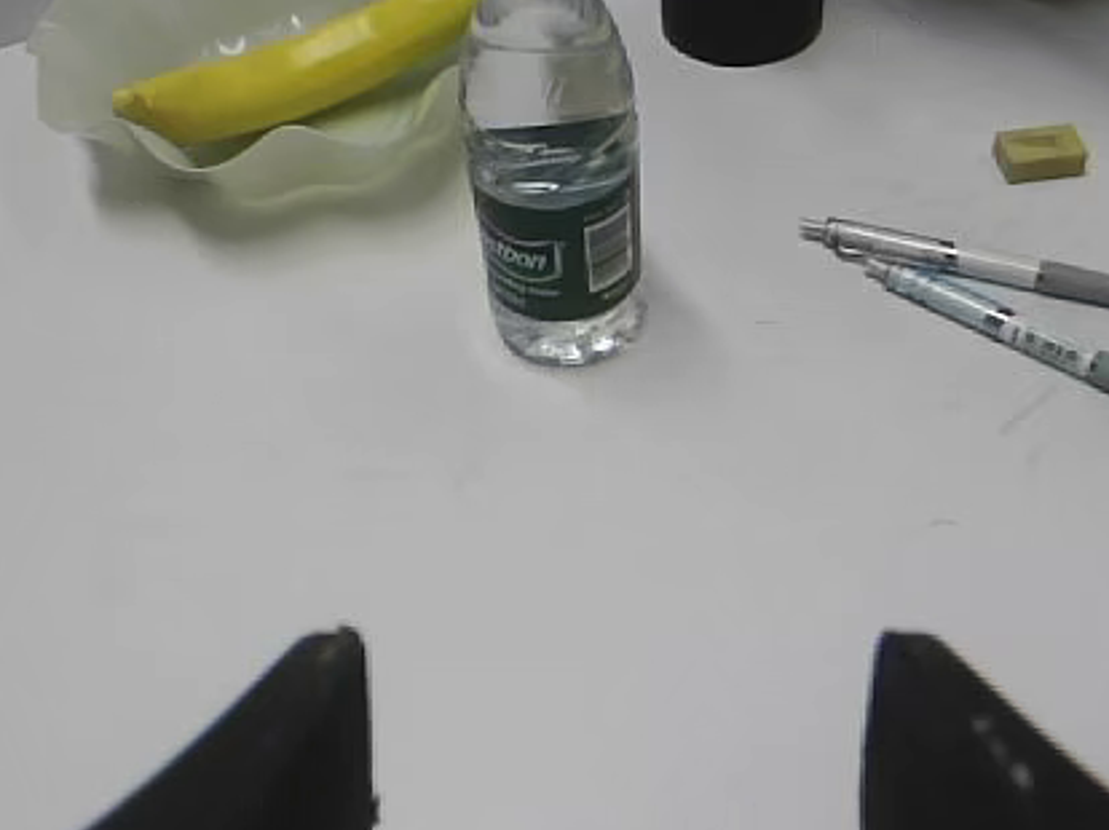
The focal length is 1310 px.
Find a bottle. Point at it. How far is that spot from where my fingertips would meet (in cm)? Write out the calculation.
Where the fingertips would meet: pixel (609, 715), depth: about 12.0 cm
Bottle: pixel (545, 73), depth: about 41.4 cm
Ahead = object depth - fingertip depth = 41.4 - 12.0 = 29.4 cm
Right of the fingertips: about -1.5 cm
Down from the fingertips: about -12.5 cm
Straight-line distance = sqrt(ahead^2 + right^2 + down^2) = sqrt(29.4^2 + (-1.5)^2 + (-12.5)^2) = 32.0 cm
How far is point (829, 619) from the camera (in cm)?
41.2
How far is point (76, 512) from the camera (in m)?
0.462
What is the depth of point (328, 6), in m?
0.655
